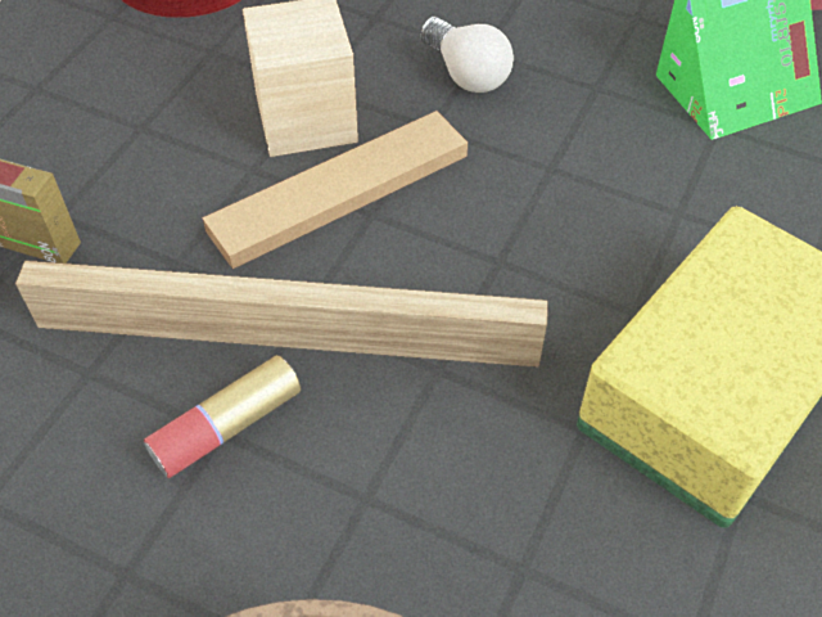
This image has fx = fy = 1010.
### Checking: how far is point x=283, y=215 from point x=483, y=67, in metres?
0.103

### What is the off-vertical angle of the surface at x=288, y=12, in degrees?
90

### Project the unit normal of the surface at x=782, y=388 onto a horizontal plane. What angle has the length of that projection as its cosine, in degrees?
90

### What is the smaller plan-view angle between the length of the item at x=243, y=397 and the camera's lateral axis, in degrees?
39

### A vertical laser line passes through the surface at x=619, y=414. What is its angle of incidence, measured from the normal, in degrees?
90

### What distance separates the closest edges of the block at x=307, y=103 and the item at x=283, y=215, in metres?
0.009

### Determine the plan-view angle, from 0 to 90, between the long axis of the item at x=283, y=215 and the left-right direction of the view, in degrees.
33

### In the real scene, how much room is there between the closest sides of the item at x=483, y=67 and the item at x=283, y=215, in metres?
0.017

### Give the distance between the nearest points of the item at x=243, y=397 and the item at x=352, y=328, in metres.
0.010

